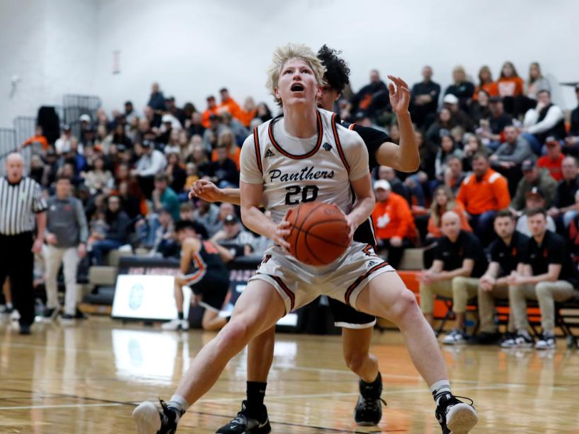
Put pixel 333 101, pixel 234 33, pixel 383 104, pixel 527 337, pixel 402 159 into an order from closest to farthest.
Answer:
pixel 402 159
pixel 333 101
pixel 527 337
pixel 383 104
pixel 234 33

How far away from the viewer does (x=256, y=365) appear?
4.12m

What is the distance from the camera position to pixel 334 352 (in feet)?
30.4

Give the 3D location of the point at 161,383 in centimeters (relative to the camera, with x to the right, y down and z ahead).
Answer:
(-81, 105, 592)

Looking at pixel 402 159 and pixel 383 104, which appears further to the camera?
pixel 383 104

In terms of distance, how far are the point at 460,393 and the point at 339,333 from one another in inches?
272

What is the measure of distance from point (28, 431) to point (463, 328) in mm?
7759

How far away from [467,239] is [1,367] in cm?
607

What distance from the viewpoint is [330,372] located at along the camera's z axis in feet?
23.3

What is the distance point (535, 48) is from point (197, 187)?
1472 cm

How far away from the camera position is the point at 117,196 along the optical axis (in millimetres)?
18130

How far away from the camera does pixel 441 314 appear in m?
12.5

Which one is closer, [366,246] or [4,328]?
[366,246]

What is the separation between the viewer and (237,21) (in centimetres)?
2328

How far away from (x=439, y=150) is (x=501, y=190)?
102 inches

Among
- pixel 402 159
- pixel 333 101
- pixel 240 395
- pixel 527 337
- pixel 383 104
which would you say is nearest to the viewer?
pixel 402 159

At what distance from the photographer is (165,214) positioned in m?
16.1

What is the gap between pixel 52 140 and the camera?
24.5 m

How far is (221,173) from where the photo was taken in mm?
17161

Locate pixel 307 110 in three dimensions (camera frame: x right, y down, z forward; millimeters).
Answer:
(74, -435, 3830)

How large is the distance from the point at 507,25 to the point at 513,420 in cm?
1455

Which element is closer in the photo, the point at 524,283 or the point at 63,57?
the point at 524,283

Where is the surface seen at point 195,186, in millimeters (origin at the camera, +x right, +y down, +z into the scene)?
(-399, -129, 3978)
